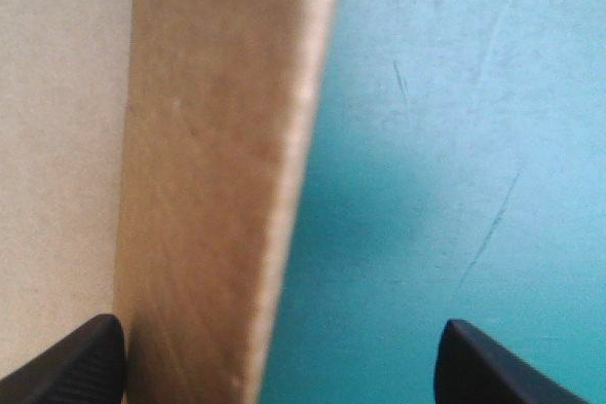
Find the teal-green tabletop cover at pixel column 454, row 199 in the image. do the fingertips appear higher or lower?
lower
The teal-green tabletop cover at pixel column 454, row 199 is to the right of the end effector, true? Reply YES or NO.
YES
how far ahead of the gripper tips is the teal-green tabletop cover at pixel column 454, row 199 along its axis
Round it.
0.05 m
